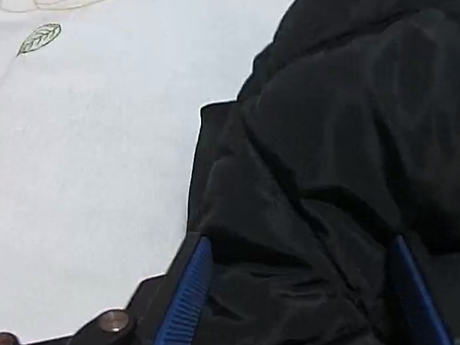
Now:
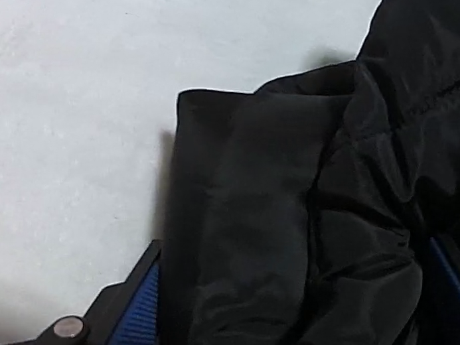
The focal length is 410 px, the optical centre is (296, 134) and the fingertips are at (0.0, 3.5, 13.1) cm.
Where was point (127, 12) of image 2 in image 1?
[170, 70]
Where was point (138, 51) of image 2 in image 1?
[181, 93]
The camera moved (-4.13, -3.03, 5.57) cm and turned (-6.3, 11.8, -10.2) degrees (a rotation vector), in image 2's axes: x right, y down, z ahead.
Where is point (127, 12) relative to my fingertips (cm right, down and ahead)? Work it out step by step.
Same point in image 1: (170, 70)
Lens distortion: too large to triangulate
Depth ≈ 15.4 cm
Right of the camera ≈ -7.0 cm
Down from the camera ≈ -5.1 cm
Offset = (right, down, depth) - fingertips = (-7.0, -5.1, 15.4) - (0.0, 3.5, 13.1) = (-7.0, -8.6, 2.3) cm
Is that point where the fingertips would close? no
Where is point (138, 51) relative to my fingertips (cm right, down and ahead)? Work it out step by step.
Same point in image 1: (181, 93)
Lens distortion: too large to triangulate
Depth ≈ 14.7 cm
Right of the camera ≈ -6.1 cm
Down from the camera ≈ -3.2 cm
Offset = (right, down, depth) - fingertips = (-6.1, -3.2, 14.7) - (0.0, 3.5, 13.1) = (-6.1, -6.7, 1.6) cm
Is that point where the fingertips would close? no
